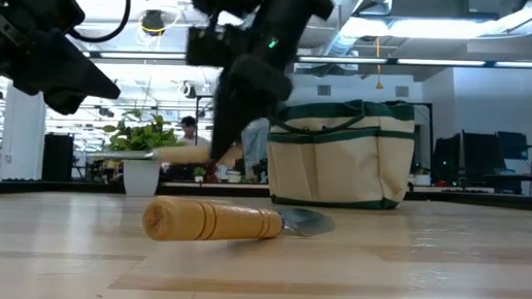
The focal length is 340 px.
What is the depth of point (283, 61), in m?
0.362
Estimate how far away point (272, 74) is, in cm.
28.6
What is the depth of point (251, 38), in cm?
35.6
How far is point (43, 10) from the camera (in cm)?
33.9
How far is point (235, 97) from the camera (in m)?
0.333
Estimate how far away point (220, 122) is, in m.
0.353
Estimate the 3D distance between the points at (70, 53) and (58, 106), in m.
0.093
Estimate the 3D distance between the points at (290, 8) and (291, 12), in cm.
0.4
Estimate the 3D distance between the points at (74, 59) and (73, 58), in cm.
0.1
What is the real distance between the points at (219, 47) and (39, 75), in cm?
17.4
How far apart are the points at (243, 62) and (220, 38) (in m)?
0.063
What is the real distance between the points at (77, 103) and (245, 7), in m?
0.242
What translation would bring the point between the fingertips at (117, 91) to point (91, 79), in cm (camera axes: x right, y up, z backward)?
-2.2, 1.0, 1.0
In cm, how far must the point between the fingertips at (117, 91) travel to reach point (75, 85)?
3.9
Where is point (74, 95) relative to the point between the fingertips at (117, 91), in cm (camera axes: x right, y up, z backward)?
-4.4, -0.4, 0.0
